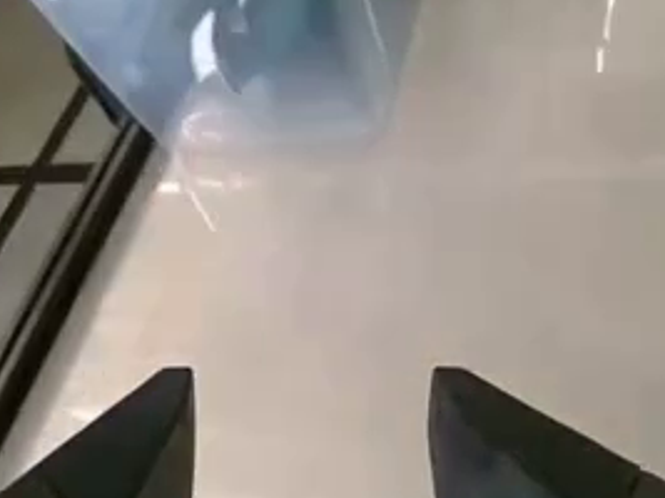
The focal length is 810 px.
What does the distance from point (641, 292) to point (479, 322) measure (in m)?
0.061

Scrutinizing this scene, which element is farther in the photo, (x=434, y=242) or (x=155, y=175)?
(x=155, y=175)

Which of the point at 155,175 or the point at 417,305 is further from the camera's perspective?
the point at 155,175

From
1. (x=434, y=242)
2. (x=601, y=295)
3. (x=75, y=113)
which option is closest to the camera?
(x=601, y=295)

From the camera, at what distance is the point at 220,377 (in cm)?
36.8

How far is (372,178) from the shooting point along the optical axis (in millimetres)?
409

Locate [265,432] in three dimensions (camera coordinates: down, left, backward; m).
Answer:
(0.078, 0.029, -0.341)

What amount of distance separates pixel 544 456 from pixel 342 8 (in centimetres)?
32.4

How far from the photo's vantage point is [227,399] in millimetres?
358

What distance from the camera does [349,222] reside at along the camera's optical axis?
0.396 meters

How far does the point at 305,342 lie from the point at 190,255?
9.6cm

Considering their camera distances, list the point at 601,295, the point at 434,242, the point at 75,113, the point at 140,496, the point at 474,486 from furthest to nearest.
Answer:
1. the point at 75,113
2. the point at 434,242
3. the point at 601,295
4. the point at 474,486
5. the point at 140,496

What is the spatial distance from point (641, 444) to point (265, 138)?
255mm

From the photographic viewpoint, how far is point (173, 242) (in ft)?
1.424

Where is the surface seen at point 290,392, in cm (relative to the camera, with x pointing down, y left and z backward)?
(6.2, 1.9, -34.9)

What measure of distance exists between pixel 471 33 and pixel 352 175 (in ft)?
0.352

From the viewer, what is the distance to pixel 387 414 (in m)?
0.326

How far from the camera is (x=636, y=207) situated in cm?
34.4

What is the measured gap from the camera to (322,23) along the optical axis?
378mm

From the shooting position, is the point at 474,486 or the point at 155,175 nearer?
the point at 474,486

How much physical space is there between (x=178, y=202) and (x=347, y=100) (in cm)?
11.2

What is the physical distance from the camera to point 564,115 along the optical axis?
1.273ft

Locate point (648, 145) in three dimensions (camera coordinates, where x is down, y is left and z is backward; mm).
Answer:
(-44, -134, -361)
